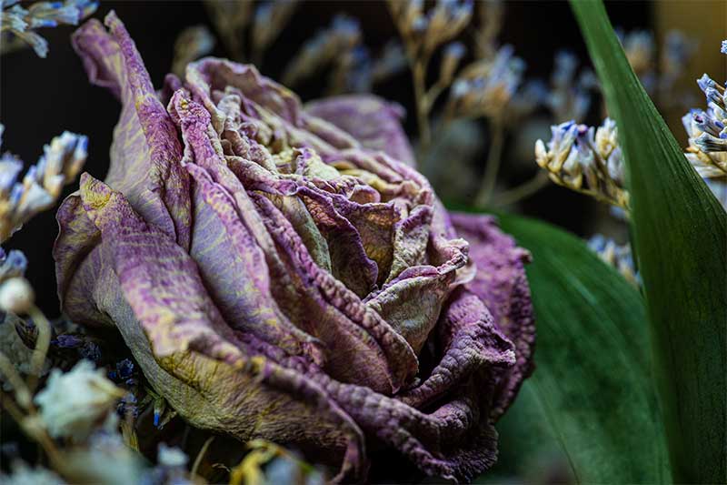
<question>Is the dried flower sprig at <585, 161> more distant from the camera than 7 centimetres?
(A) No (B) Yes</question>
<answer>(B) Yes</answer>
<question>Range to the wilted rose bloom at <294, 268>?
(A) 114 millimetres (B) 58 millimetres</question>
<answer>(A) 114 millimetres</answer>
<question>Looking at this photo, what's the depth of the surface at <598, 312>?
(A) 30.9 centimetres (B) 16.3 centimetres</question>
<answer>(B) 16.3 centimetres</answer>
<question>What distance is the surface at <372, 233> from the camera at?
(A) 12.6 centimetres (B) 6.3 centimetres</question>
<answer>(A) 12.6 centimetres</answer>
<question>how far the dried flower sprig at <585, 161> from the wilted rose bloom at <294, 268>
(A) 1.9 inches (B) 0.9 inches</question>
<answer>(A) 1.9 inches</answer>
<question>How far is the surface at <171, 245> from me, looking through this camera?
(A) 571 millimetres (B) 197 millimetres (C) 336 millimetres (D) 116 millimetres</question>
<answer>(D) 116 millimetres</answer>
